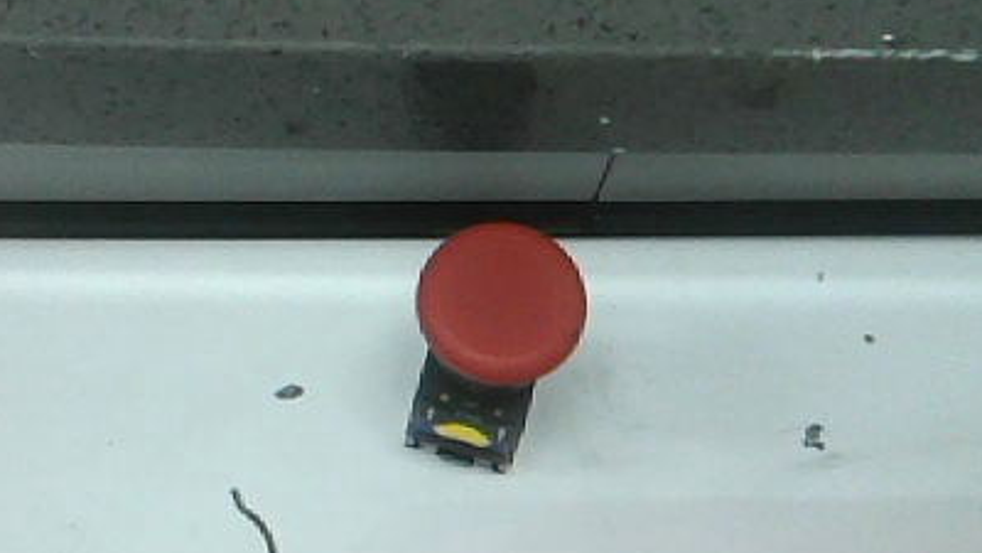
Q: How much is the width of the red button, in cm? Format: JSON
A: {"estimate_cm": 3.7}
Q: How far into the scene is the red button, counting from the camera, in cm? Format: JSON
A: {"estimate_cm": 26.6}
